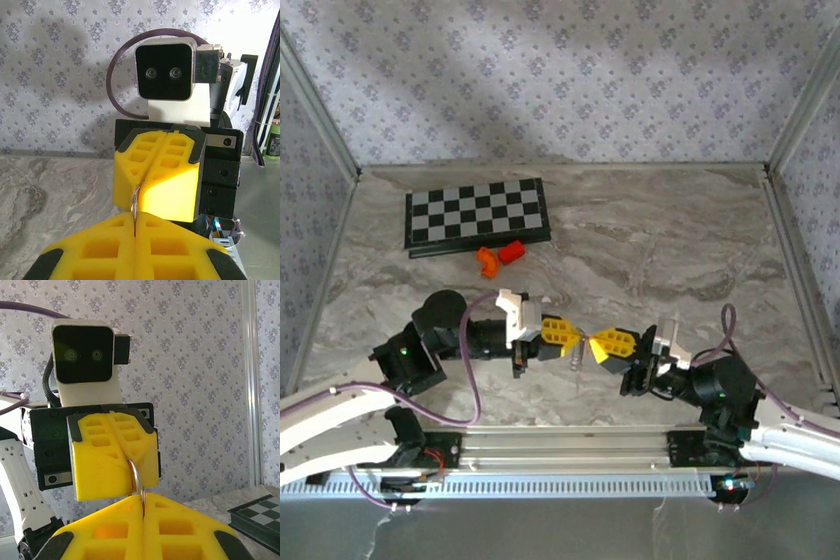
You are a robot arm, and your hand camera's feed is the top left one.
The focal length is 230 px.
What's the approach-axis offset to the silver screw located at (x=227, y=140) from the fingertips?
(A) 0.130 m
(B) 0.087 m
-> B
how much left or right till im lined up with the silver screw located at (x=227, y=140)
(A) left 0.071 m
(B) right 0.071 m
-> B
